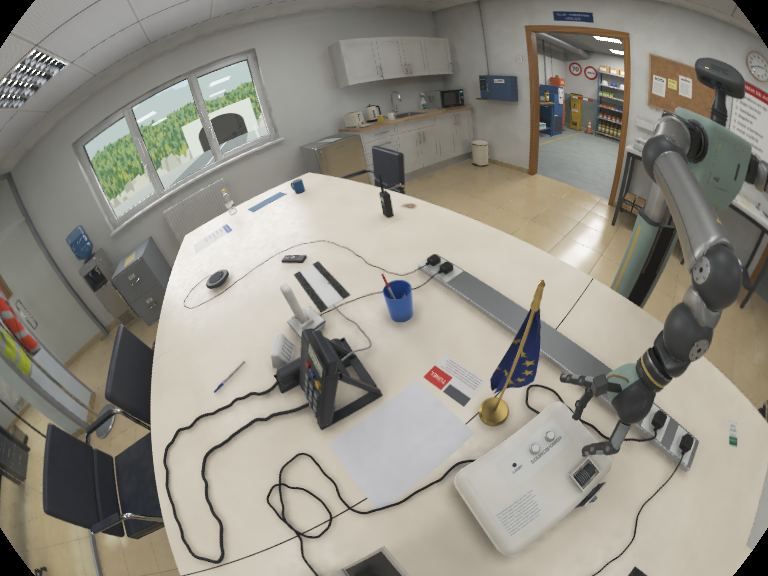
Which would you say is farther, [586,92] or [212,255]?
[586,92]

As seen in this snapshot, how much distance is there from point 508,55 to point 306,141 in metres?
2.912

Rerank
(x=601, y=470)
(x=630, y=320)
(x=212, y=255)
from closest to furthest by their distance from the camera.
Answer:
(x=601, y=470) → (x=630, y=320) → (x=212, y=255)

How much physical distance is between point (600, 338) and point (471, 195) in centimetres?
270.1

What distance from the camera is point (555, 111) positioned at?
4692 millimetres

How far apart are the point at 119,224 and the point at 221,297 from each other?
2.693 m

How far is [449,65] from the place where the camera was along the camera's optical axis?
303.8cm

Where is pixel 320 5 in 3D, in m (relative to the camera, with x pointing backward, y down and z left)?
(-1.862, -3.249, 0.730)

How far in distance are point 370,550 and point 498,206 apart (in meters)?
3.005

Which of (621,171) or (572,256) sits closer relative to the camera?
(572,256)

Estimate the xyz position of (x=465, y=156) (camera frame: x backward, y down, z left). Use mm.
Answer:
(-3932, -2128, -1319)

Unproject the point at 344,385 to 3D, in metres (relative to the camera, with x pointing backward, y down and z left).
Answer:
(-0.672, 0.253, 0.102)

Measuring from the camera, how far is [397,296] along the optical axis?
0.826 metres

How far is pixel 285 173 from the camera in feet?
9.940

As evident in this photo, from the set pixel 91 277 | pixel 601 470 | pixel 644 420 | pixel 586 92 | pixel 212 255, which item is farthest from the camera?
pixel 586 92

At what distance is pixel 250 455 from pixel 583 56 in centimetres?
931.4

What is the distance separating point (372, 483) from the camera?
1.557ft

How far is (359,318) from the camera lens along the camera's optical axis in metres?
0.839

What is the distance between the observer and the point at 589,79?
4.548 meters

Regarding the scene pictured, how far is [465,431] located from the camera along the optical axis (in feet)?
1.733

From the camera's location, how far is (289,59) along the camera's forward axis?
2.251m

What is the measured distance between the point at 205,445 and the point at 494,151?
14.798 ft

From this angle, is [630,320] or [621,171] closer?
[630,320]
